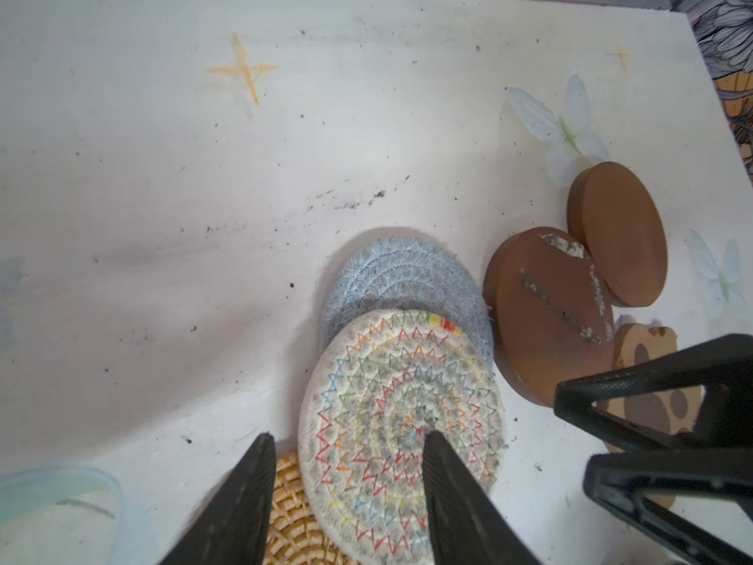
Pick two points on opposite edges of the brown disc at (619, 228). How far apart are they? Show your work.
Real span: about 11.3 cm
Endpoints: (583, 172), (660, 292)
Span in the image = sqrt((660 - 583)^2 + (292 - 172)^2) = 143 px
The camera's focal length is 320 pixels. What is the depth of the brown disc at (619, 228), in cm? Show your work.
Depth = focal length * real span / span in the image = 320 * 11.3 / 143 = 25.3 cm
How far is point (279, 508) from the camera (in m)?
0.130
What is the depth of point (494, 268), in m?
0.197
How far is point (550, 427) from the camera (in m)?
0.200
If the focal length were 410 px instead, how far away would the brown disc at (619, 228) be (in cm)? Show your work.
Depth = focal length * real span / span in the image = 410 * 11.3 / 143 = 32.4 cm
